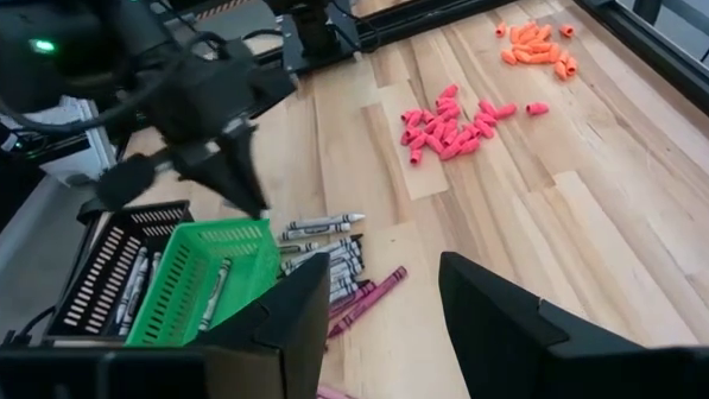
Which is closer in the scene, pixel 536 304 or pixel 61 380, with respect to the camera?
pixel 61 380

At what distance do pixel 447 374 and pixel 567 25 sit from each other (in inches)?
18.59

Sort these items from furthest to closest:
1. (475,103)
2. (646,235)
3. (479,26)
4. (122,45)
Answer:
1. (479,26)
2. (475,103)
3. (646,235)
4. (122,45)

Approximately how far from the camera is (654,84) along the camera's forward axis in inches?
16.22

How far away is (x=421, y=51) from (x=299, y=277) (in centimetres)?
54.6

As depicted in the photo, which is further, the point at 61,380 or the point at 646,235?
the point at 646,235

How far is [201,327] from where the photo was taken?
1.230 ft

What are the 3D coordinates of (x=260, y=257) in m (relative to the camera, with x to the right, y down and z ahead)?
(-0.087, 0.053, 0.355)

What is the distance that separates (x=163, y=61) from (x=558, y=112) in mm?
395

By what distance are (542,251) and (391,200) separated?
0.15m

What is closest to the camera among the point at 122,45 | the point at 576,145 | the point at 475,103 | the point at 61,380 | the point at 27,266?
the point at 61,380

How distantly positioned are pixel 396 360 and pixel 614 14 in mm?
485

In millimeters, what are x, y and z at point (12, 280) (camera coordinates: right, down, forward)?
(-1611, 383, 1788)

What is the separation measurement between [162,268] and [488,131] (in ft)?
1.22

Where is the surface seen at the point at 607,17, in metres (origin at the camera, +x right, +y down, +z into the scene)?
(0.314, -0.226, 0.477)

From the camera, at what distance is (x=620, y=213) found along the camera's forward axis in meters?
0.34

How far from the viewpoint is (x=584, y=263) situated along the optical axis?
32.0 cm

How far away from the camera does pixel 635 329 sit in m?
0.28

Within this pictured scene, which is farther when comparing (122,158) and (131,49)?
(122,158)

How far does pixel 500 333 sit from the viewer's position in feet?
0.24

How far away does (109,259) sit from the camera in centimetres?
44.1

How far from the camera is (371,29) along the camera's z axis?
0.61 meters

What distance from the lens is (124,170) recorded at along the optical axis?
0.27m
